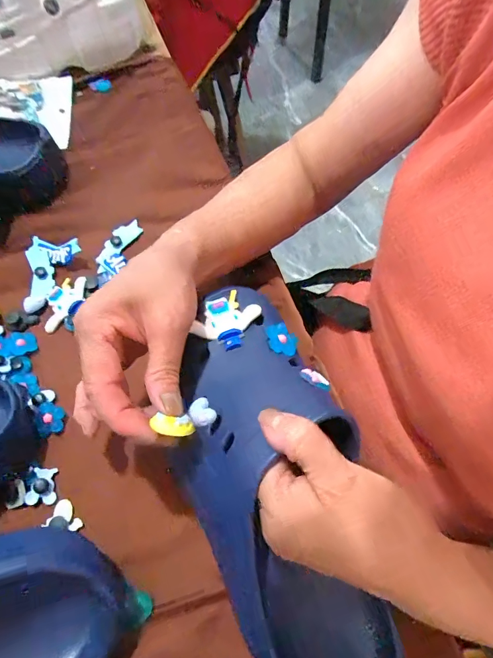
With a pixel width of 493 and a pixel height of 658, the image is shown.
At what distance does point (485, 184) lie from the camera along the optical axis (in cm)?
21.4

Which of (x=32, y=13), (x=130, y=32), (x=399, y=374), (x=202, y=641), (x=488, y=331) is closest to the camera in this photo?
(x=488, y=331)

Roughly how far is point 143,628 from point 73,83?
23.11 inches

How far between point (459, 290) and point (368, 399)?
0.416 ft

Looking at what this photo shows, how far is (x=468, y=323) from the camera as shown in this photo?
0.22m

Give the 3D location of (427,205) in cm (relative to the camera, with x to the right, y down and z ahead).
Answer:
(10.7, -7.2, 23.9)

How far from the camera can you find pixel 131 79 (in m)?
0.50

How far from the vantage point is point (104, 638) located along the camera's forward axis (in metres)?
0.22

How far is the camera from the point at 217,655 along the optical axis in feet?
0.76

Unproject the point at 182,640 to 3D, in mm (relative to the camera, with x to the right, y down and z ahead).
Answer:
(-40, 197, 233)

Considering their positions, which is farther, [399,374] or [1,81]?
[1,81]

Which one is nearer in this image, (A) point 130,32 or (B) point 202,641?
(B) point 202,641

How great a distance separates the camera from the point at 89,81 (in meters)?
0.51

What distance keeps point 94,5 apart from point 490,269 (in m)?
0.53

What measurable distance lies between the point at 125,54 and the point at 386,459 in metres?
0.60

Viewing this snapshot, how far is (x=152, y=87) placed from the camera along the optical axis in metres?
0.52

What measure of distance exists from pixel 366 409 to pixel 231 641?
0.625ft

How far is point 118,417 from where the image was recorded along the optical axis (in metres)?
0.20

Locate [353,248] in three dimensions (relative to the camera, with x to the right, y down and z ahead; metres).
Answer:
(0.312, -0.233, 1.177)

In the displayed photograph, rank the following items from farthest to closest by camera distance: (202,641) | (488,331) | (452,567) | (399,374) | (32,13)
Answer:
1. (32,13)
2. (399,374)
3. (202,641)
4. (488,331)
5. (452,567)

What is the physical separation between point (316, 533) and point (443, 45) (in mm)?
278

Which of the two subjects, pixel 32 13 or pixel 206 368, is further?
pixel 32 13

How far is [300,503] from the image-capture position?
181 mm
